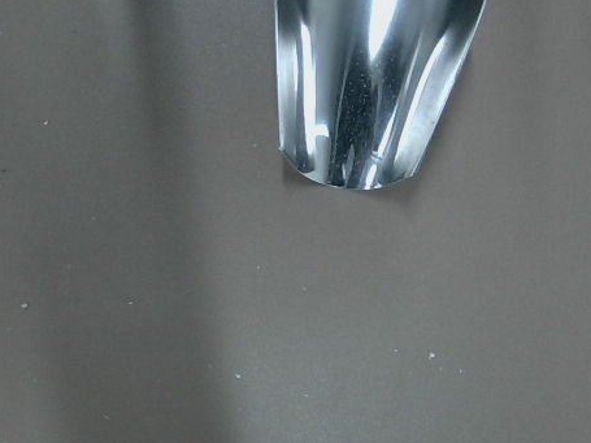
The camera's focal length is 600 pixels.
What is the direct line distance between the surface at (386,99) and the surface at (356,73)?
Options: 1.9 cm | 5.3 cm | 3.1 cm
1.9 cm
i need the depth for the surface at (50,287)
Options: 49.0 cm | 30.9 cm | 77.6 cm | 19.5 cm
30.9 cm
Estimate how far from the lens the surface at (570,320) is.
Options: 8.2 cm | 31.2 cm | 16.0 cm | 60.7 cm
31.2 cm
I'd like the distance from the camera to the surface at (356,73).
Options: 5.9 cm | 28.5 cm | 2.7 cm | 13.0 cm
28.5 cm
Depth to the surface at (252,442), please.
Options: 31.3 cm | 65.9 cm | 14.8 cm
31.3 cm
